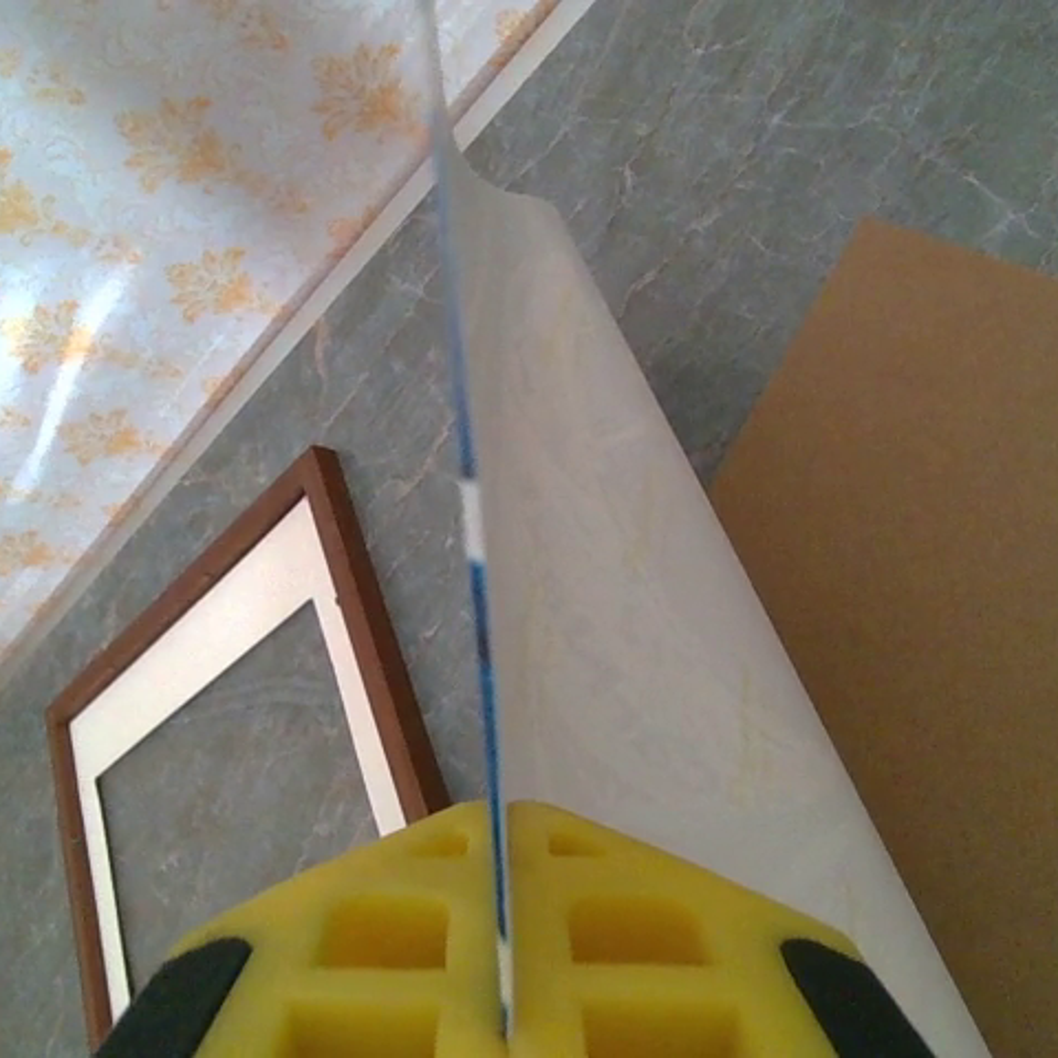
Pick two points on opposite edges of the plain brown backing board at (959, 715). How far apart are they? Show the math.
Actual size ≈ 22.4 cm
Opposite edges: (959, 250), (959, 986)
Size in pixels = 986 − 250 = 736 px
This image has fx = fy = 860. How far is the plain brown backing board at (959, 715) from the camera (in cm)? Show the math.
Distance from the camera = focal length × actual size / size in pixels = 860 × 22.4 / 736 = 26.2 cm
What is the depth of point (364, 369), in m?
0.456
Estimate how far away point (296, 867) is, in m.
0.444
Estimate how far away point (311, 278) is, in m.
0.506
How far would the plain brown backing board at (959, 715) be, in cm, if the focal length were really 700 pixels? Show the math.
Distance from the camera = focal length × actual size / size in pixels = 700 × 22.4 / 736 = 21.3 cm
